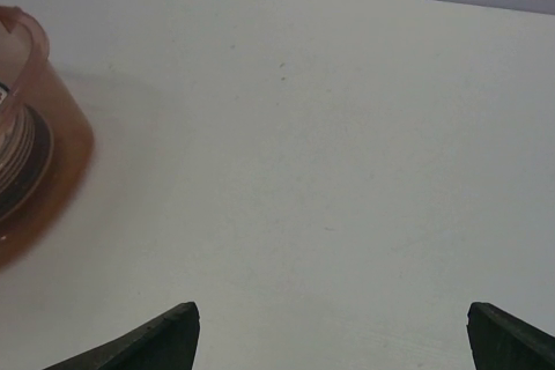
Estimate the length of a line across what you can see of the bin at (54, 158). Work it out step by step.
Real size ≈ 26.0 cm
Edge pixels: (28, 14), (28, 246)
Apparent size = 246 − 14 = 232 px
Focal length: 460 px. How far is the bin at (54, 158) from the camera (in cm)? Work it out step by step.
Depth = focal length × real size / apparent size = 460 × 26.0 / 232 = 51.6 cm
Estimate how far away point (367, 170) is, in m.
0.553
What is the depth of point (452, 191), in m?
0.532
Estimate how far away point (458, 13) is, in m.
0.673
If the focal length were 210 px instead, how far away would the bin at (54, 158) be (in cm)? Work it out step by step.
Depth = focal length × real size / apparent size = 210 × 26.0 / 232 = 23.5 cm
